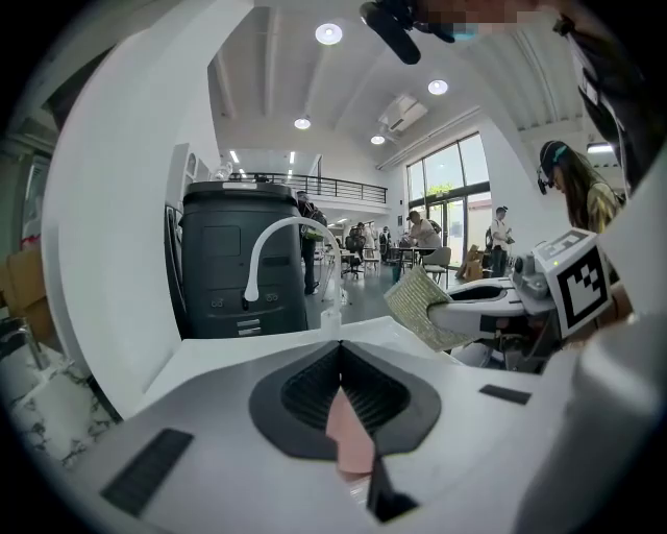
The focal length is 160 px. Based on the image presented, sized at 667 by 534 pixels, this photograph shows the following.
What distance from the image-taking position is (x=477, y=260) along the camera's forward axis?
3049mm

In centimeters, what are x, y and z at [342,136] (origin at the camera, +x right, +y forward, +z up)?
(25.0, 488.7, 478.0)

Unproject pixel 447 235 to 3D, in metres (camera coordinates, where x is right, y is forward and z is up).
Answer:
(3.640, 4.443, 0.956)

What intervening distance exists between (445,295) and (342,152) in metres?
6.556

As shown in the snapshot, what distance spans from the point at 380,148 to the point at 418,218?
177.13 inches

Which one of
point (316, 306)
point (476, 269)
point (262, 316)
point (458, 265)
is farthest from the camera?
point (458, 265)

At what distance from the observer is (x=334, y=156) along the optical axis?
16.862ft

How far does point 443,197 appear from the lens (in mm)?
4330

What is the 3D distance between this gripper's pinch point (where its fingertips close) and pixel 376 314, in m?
1.981

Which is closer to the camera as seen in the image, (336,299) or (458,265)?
(336,299)

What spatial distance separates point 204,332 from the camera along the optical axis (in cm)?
53.8

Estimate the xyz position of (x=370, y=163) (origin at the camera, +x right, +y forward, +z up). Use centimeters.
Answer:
(142.2, 569.2, 413.9)

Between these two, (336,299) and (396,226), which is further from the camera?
(396,226)

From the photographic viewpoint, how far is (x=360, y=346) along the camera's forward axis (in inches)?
3.78

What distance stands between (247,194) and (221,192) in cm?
10.3

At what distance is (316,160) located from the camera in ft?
16.945

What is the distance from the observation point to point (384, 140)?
4595 mm

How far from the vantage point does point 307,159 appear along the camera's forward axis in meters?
5.068

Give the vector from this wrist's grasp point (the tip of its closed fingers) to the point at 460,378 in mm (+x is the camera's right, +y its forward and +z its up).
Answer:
(47, -61, 3)

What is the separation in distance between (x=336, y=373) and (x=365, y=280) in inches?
138.62

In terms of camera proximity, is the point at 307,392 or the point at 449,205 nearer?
the point at 307,392

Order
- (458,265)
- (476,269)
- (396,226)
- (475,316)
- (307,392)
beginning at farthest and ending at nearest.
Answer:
(396,226), (458,265), (476,269), (475,316), (307,392)

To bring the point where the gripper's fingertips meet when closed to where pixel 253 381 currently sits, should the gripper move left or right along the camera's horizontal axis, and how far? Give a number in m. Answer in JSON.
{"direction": "left", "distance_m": 0.044}

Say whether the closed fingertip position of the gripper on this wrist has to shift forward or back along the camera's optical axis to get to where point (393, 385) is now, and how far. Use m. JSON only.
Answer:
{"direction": "back", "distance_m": 0.051}

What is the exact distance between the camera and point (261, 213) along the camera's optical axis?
0.617 metres

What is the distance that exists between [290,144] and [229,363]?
20.019 ft

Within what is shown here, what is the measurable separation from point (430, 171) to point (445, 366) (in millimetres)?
6603
